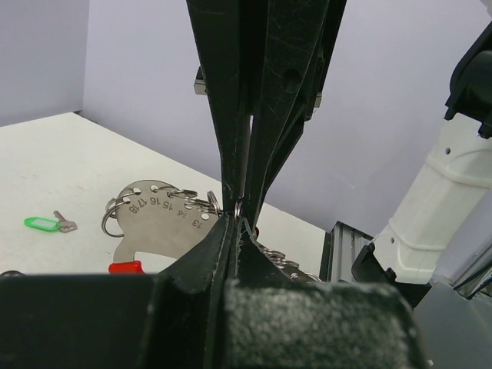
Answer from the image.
**Question:** How far past the fingertips, in the pointing direction, is the green tag at (34, 222) (centimeters)?
**Answer:** ~15.0 centimeters

**Question:** The numbered metal plate at (157, 223) - right of the hand or not? True or false?
**Answer:** false

**Question:** What's the depth to the numbered metal plate at (157, 223) (centimeters)?
**Answer:** ~15.3 centimeters

**Question:** I need to center on the green tag at (34, 222). Shift left or right?
**Answer:** left

